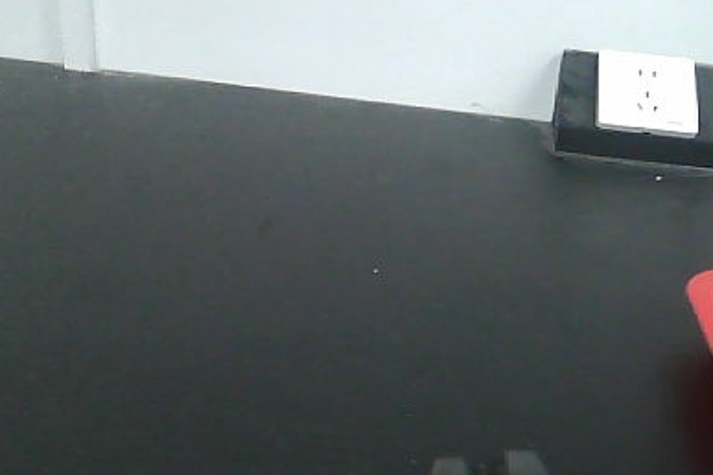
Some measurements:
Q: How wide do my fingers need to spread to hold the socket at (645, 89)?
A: Approx. 8.6 cm
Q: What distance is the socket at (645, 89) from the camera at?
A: Approx. 78.2 cm
